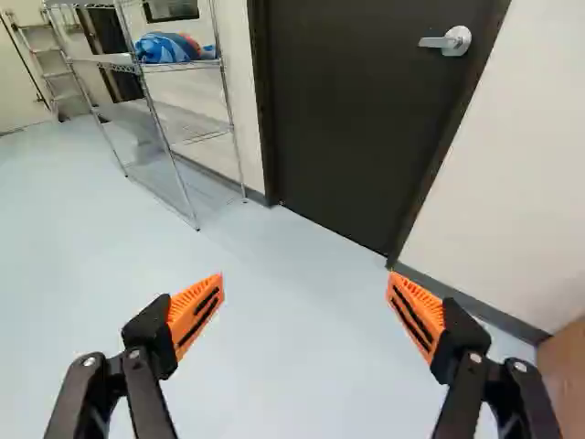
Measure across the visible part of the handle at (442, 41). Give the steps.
Physical size ≈ 14.5 cm
Edge pixels: (420, 41), (471, 41)
Size in the image = 471 - 420 = 51 px
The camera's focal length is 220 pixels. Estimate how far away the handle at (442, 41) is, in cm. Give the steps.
Distance from the camera = focal length · physical size / size in the image = 220 · 14.5 / 51 = 62.5 cm
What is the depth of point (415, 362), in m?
0.835
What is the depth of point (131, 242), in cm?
131.2
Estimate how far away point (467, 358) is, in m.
0.101
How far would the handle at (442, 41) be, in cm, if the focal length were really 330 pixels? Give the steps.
Distance from the camera = focal length · physical size / size in the image = 330 · 14.5 / 51 = 93.8 cm
